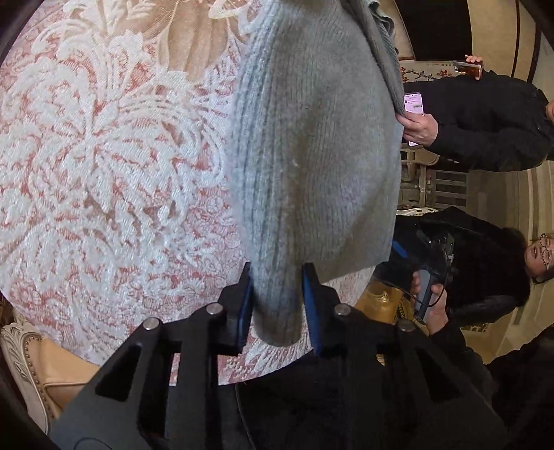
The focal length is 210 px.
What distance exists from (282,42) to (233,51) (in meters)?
0.03

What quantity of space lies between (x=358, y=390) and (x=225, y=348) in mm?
49

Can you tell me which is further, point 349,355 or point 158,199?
point 158,199

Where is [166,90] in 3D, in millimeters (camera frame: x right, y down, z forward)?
(-50, -56, 71)

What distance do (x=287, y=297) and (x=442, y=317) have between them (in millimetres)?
457

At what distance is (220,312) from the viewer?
0.08 m

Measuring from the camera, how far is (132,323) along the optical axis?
0.234ft

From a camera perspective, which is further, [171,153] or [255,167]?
[255,167]

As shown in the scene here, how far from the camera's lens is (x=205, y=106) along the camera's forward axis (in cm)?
8.8

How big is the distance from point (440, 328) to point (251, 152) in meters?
0.52

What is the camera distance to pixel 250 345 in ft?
0.45

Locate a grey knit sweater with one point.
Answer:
(311, 138)

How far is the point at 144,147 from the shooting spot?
0.07 meters

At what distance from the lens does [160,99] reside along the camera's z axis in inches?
2.76

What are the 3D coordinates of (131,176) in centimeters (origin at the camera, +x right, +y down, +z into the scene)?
(-5.8, -1.6, 6.8)

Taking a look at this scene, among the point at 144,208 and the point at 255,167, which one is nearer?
the point at 144,208

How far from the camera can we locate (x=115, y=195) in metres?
0.06

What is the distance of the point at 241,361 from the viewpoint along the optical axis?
5.15 inches

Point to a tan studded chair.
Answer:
(52,373)
